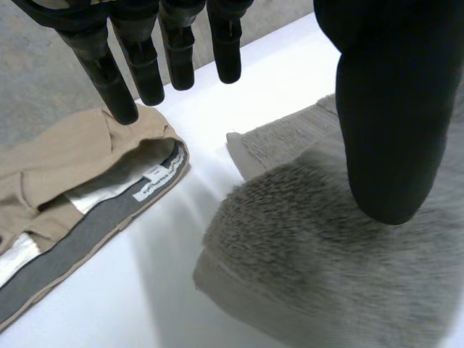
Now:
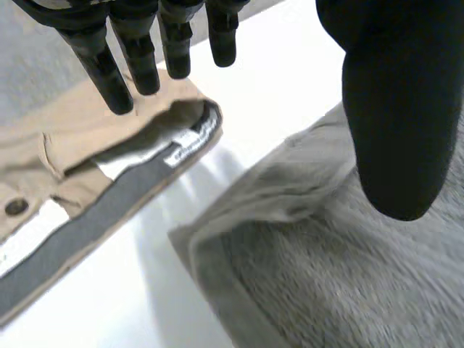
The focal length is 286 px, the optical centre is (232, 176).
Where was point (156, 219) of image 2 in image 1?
[120, 252]
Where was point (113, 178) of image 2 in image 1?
[84, 212]
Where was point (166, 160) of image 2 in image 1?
[135, 195]
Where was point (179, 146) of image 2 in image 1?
[148, 181]
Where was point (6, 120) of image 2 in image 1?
out of view
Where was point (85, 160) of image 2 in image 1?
[60, 195]
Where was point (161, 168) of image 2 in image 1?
[130, 203]
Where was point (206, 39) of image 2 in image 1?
hidden
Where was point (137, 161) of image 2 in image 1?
[108, 195]
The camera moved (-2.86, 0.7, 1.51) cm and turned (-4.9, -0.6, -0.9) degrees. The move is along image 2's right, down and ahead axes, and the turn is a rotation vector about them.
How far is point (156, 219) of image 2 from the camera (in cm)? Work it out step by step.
In image 1: (120, 252)
Lens distortion: small
With the camera's turn undone = (120, 252) rotated by (4.9, 0.6, 0.9) degrees = (125, 224)
Disparity in x = 125 − 156 = -31 px
Pixels from centre = 125 − 232 = -107 px
Depth = (focal length × move right − pixels from centre × move ahead) / disparity = (286 × (-2.86) − (-107) × 1.51) / (-31) = (-817.96 − (-161.57)) / (-31) = -656.39 / (-31) = 21.2 cm
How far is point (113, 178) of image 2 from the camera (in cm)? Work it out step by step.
In image 1: (84, 212)
Lens distortion: small
With the camera's turn undone = (84, 212) rotated by (4.9, 0.6, 0.9) degrees = (88, 185)
Disparity in x = 88 − 113 = -25 px
Pixels from centre = 88 − 232 = -144 px
Depth = (focal length × move right − pixels from centre × move ahead) / disparity = (286 × (-2.86) − (-144) × 1.51) / (-25) = (-817.96 − (-217.44)) / (-25) = -600.52 / (-25) = 24.0 cm
